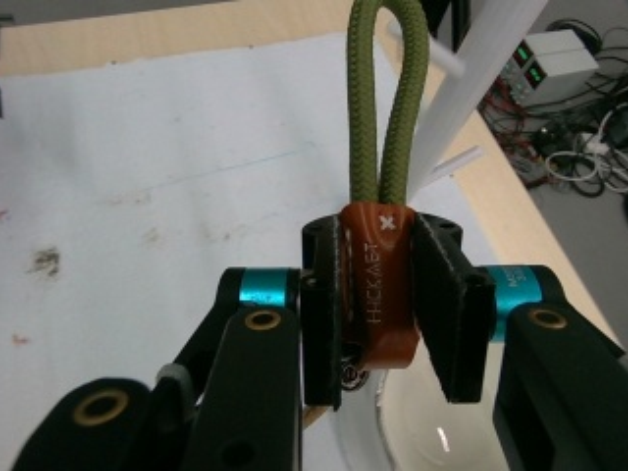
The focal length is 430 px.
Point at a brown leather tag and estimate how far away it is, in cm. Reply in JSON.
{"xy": [377, 320], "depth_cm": 8.7}
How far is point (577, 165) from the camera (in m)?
1.272
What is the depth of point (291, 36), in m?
0.454
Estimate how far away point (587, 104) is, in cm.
135.4
